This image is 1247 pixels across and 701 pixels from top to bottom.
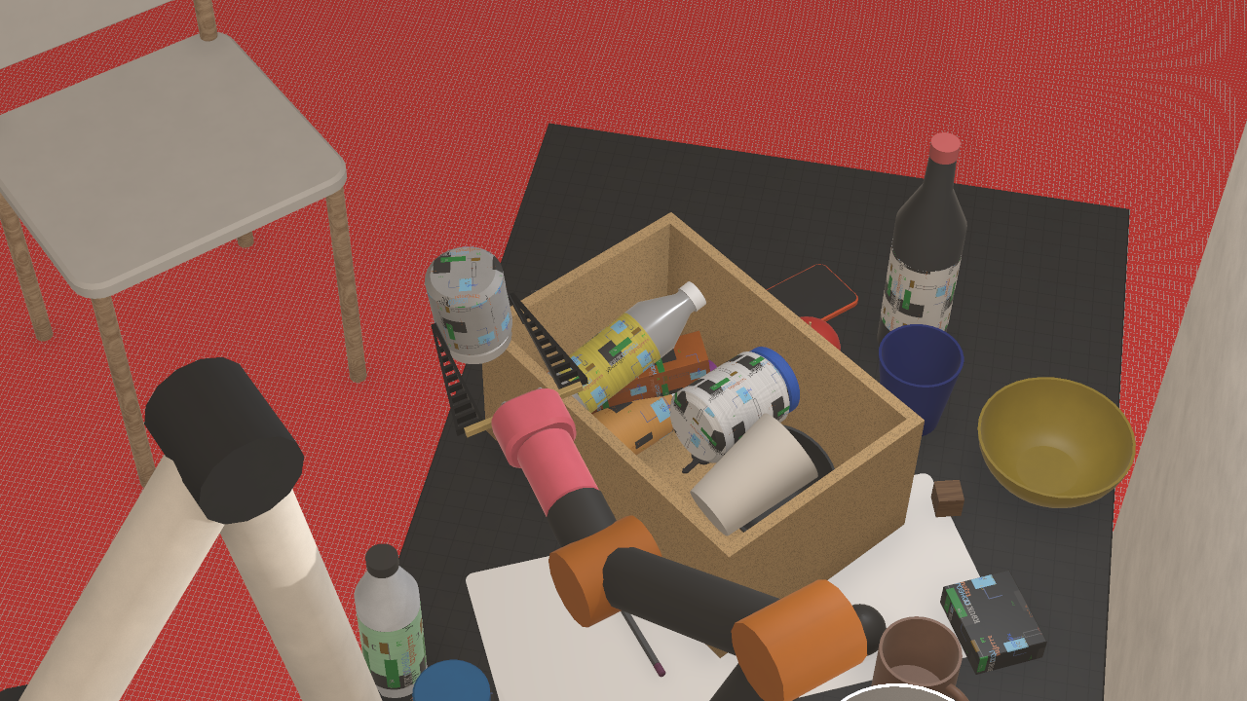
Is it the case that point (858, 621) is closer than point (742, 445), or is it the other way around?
point (858, 621)

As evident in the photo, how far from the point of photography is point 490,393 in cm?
212.3

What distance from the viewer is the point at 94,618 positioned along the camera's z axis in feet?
4.37

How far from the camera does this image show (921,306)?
7.167 feet

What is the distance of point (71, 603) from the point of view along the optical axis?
3.00 meters

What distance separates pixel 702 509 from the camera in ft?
6.50

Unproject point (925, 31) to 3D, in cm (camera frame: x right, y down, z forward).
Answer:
(58.7, -62.2, 391.5)

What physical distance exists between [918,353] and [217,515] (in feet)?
3.45

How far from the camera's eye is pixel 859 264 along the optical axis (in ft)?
7.74

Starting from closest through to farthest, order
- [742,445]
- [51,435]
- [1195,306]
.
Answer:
[742,445] → [1195,306] → [51,435]

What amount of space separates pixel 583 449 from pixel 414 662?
0.881 ft

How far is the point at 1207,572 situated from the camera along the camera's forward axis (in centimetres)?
209.5

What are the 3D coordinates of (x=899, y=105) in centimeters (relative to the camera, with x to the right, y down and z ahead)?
(51.8, -46.0, 376.9)

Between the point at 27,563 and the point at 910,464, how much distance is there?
5.195 feet

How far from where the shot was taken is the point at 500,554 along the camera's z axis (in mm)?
2074

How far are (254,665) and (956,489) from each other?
1250 millimetres

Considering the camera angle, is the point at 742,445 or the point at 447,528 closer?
the point at 742,445

